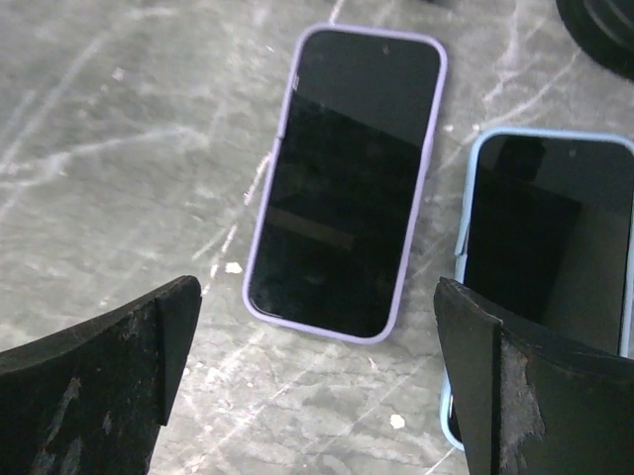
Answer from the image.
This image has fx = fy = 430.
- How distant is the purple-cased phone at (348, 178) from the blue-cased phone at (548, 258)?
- Around 99mm, point to point.
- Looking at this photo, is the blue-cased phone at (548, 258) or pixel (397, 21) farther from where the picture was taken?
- Pixel (397, 21) lies farther out.
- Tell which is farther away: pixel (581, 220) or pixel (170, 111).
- Pixel (170, 111) is deeper.
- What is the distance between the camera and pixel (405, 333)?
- 210mm or so.
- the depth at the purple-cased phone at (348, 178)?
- About 207mm from the camera.
